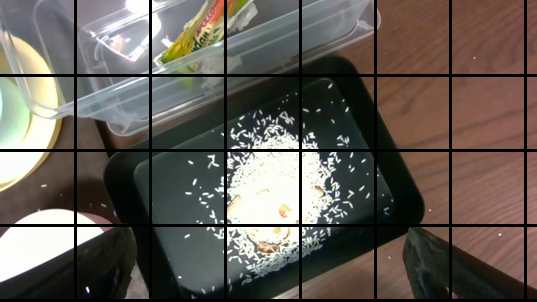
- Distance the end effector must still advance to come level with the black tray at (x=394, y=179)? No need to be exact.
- 0.17 meters
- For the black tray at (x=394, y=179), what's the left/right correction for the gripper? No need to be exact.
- Right by 0.13 meters
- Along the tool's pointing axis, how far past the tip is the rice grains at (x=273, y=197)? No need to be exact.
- 0.17 meters
